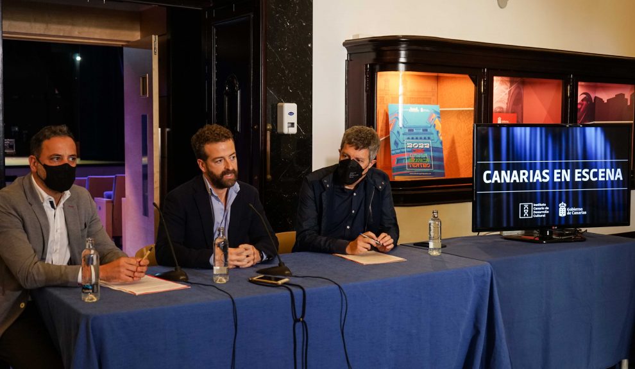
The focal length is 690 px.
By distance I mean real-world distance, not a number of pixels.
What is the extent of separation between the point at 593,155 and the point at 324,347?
2381 millimetres

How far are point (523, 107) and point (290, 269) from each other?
4324mm

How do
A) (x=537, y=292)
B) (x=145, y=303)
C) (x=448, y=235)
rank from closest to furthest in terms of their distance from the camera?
(x=145, y=303) → (x=537, y=292) → (x=448, y=235)

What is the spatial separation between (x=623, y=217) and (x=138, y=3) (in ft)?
12.0

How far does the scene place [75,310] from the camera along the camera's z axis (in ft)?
8.05

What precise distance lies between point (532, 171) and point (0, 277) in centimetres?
295

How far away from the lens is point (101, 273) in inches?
113

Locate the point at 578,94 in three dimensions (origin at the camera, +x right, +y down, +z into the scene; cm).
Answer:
(267, -92, 708)

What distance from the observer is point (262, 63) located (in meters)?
5.18

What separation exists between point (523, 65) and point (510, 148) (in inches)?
107

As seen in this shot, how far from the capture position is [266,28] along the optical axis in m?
5.18

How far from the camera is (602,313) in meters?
3.98

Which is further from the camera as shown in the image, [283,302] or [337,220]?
[337,220]

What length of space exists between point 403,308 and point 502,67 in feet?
12.7

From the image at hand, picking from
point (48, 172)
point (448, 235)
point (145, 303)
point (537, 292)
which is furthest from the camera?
point (448, 235)

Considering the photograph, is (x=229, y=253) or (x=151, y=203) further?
(x=151, y=203)

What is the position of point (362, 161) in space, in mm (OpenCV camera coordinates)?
(250, -130, 3893)

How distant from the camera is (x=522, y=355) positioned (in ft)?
11.9

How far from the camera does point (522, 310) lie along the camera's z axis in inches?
143

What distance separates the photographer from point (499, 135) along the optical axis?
13.4ft

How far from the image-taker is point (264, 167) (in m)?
5.26

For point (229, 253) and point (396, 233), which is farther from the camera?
point (396, 233)

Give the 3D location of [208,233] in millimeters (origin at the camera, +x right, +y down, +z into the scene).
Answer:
(-563, 251, 3570)
